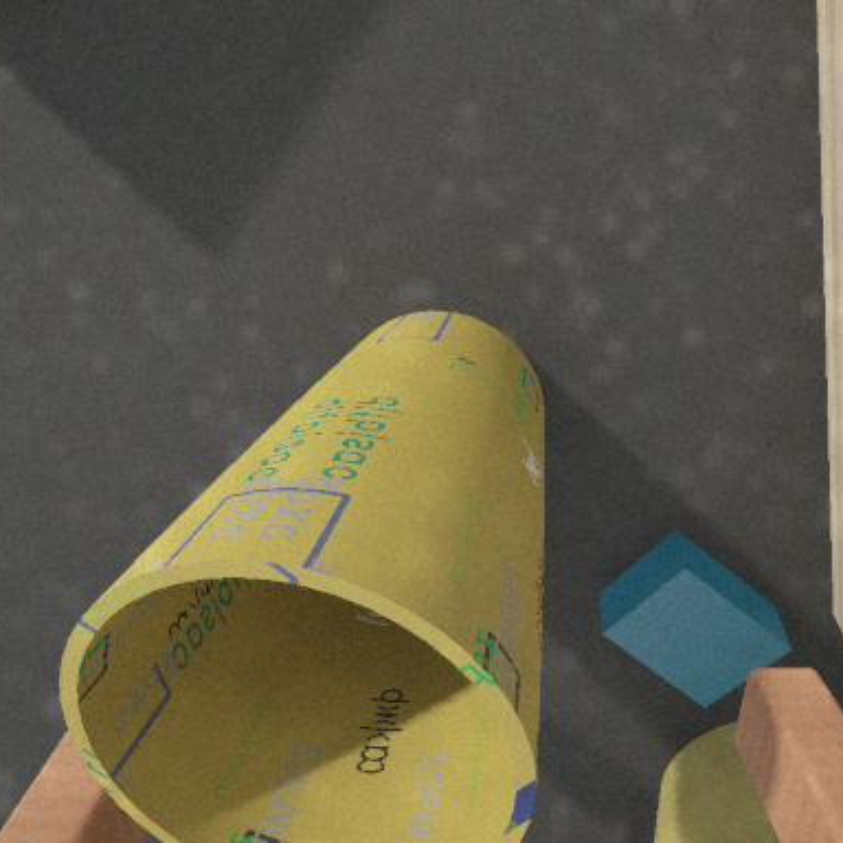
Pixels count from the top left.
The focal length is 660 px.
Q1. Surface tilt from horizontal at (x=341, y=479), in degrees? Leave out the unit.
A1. 89

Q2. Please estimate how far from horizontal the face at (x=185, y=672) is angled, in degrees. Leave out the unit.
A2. 89

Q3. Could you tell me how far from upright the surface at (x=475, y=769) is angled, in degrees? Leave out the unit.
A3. 1

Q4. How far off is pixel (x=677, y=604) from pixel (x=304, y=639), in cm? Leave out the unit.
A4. 7.3

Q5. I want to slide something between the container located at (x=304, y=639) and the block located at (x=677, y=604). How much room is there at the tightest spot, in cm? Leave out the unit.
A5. 3.3

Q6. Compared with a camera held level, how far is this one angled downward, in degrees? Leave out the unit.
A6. 62

